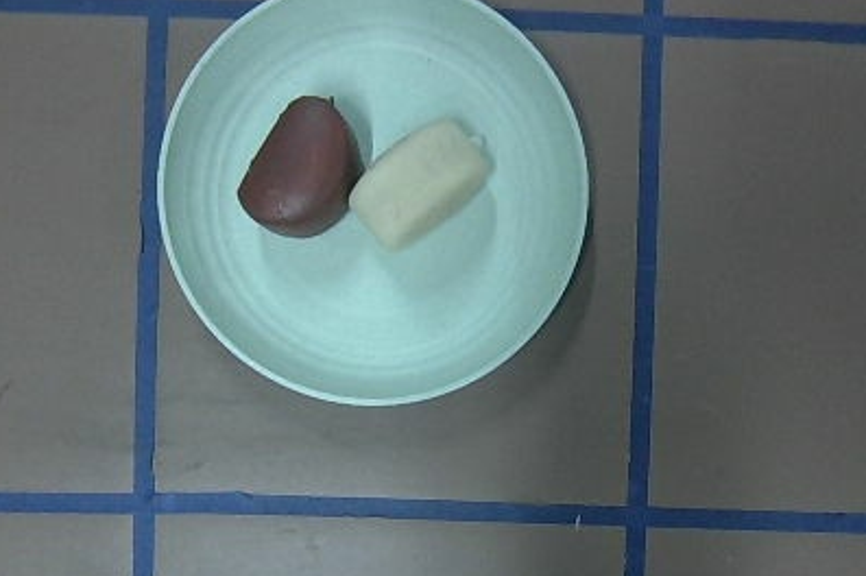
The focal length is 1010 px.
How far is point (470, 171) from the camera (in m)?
0.464
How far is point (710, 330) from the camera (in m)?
0.497
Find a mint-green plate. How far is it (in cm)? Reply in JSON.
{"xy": [354, 321], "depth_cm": 49.1}
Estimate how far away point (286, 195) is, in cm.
45.0
